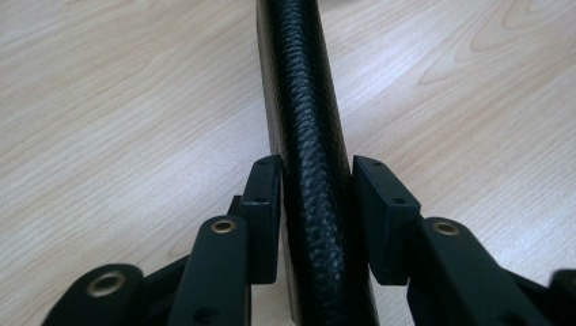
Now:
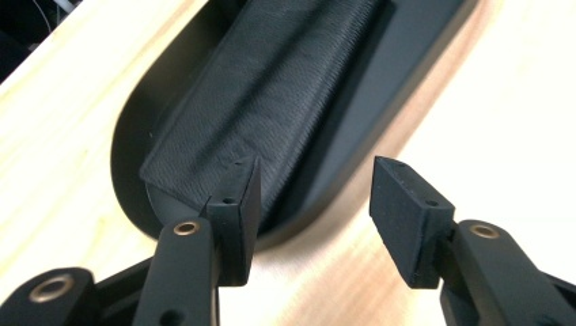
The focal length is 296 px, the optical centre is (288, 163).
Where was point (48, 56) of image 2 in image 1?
out of view
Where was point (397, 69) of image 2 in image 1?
out of view
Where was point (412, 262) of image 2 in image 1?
on the gripper
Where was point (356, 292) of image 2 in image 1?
[358, 31]
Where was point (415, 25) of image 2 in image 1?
out of view
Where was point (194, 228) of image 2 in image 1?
on the gripper
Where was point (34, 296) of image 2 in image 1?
on the gripper
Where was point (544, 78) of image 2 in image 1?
out of view
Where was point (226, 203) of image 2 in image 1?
on the gripper
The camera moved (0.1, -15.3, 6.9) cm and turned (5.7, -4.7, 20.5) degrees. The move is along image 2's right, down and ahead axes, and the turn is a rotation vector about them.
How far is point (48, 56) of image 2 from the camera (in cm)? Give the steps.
Same point in image 1: out of view, so can't triangulate
Depth by eye ≈ 30.1 cm
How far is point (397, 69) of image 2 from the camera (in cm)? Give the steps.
Same point in image 1: out of view, so can't triangulate
Depth by eye ≈ 18.5 cm
